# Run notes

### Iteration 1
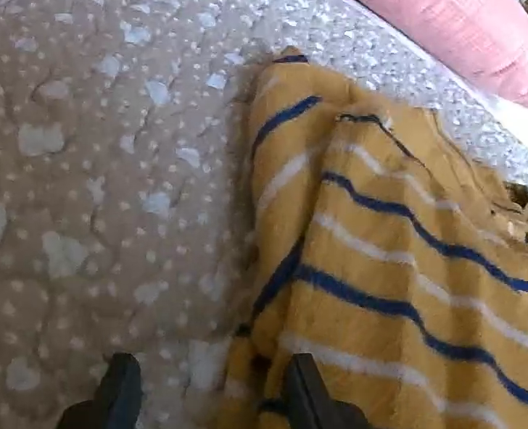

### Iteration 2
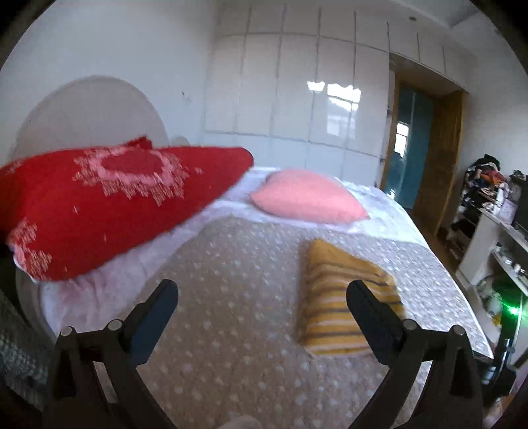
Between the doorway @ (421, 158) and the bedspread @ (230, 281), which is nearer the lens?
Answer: the bedspread
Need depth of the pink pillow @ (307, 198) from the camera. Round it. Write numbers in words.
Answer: sixty-seven centimetres
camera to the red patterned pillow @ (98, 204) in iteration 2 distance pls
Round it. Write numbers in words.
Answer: thirty-five centimetres
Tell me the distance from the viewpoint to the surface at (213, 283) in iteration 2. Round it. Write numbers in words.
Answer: forty-one centimetres
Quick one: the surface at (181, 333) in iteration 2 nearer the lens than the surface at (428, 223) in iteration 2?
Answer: yep
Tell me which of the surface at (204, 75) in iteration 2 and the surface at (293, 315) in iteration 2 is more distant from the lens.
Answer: the surface at (204, 75) in iteration 2
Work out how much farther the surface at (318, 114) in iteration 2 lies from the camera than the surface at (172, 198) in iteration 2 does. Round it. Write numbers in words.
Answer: one hundred thirty-eight centimetres
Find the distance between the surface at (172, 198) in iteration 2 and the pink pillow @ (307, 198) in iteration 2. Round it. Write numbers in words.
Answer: forty-three centimetres
